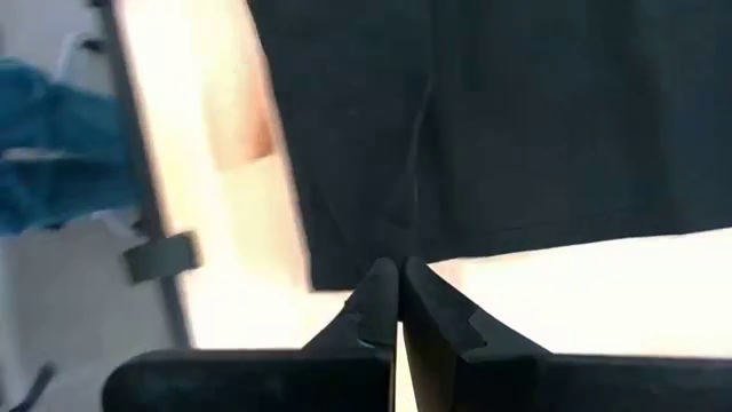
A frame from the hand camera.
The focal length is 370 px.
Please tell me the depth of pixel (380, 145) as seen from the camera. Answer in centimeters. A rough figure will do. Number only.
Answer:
18
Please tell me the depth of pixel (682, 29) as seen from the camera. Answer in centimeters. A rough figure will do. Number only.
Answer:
15
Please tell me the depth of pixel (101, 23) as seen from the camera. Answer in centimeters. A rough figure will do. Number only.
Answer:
25
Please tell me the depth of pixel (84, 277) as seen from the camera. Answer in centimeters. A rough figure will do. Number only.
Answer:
126
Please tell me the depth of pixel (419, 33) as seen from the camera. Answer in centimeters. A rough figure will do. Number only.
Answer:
17
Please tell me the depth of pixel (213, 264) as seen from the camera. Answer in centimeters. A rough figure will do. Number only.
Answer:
25
